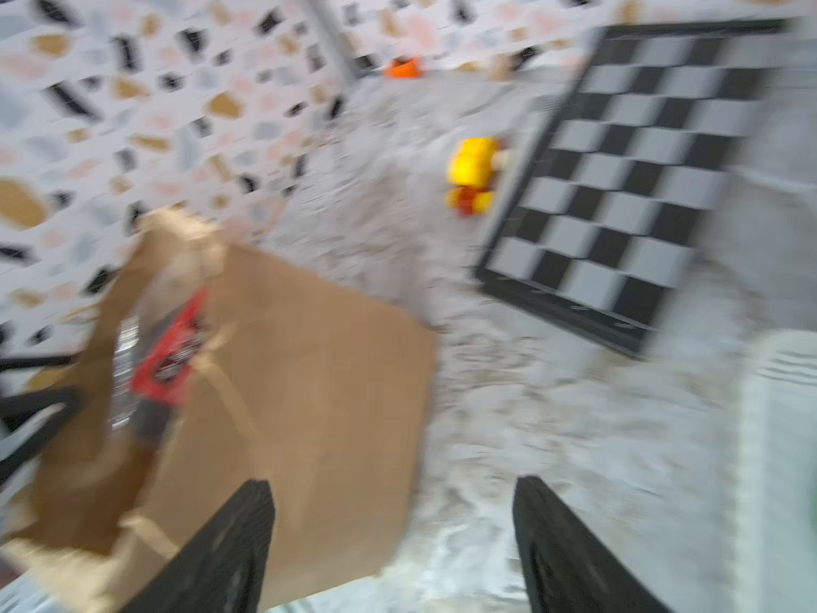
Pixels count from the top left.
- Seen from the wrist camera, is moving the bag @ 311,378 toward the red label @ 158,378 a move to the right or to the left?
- left
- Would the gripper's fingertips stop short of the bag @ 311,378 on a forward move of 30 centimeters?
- no
